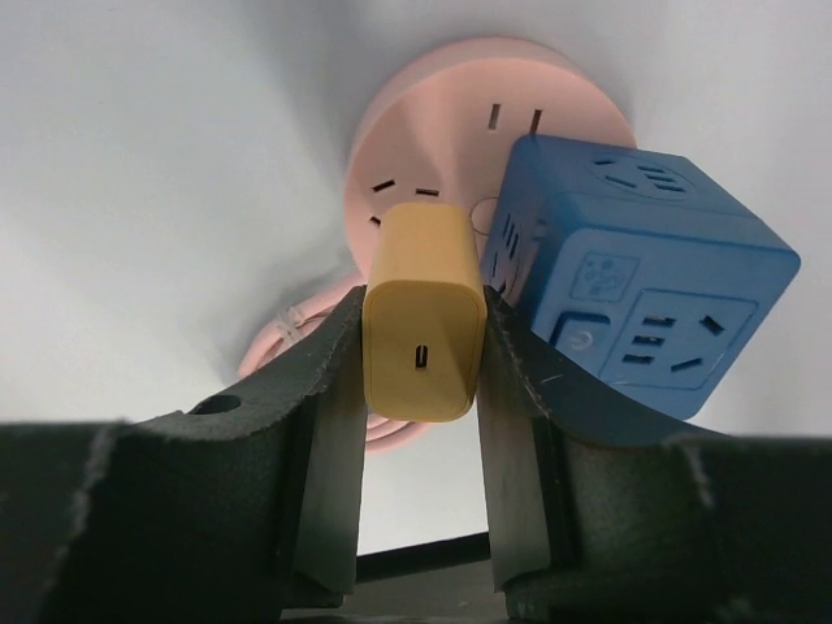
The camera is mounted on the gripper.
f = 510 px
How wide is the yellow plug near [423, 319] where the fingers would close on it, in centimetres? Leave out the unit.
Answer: 2.9
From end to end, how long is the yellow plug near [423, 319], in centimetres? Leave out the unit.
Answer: 6.4
